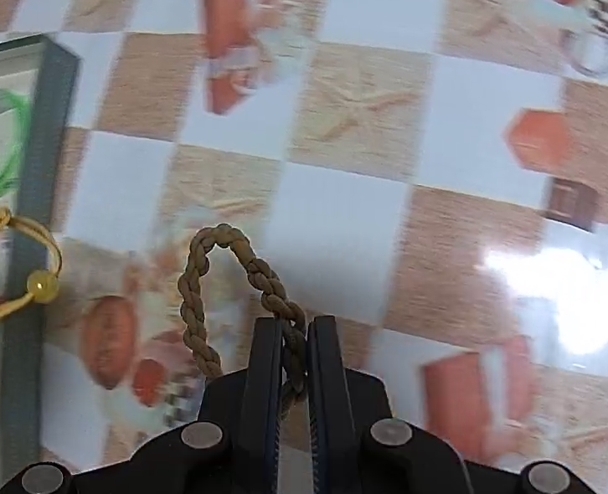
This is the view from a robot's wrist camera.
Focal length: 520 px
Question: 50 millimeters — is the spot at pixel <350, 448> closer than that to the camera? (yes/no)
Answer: no

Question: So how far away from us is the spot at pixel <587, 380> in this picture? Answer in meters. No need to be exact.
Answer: 0.20 meters

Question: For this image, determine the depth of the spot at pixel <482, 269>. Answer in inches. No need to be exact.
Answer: 9 inches

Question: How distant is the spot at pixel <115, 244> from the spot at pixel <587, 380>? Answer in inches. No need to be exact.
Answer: 10 inches

